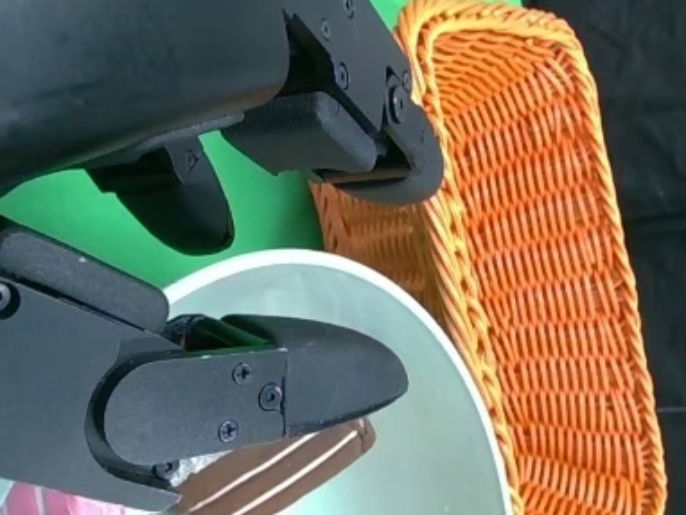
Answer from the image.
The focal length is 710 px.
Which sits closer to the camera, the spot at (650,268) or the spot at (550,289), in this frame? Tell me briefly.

I'd say the spot at (550,289).

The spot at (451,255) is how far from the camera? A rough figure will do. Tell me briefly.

Roughly 28 cm.

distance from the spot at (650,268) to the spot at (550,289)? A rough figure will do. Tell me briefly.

Close to 54 cm.

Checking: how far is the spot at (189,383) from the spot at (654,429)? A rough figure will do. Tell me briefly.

The distance is about 39 cm.

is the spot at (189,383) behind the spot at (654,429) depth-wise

no

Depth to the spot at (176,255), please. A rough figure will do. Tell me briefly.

The spot at (176,255) sits about 28 cm away.

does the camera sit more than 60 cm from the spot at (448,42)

no

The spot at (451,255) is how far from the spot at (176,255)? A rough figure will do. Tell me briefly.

About 11 cm.

